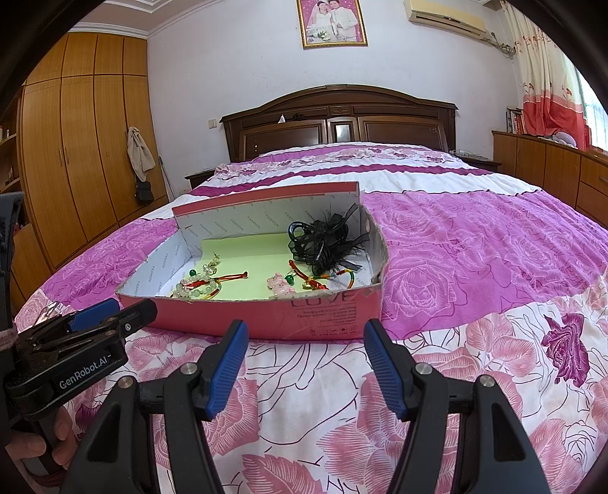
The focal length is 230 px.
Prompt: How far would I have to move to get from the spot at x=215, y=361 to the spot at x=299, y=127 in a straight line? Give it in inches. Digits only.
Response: 76.9

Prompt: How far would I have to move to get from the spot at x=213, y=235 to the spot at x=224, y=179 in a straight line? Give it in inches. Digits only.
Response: 38.8

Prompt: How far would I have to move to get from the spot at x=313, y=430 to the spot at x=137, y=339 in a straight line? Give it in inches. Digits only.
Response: 7.8

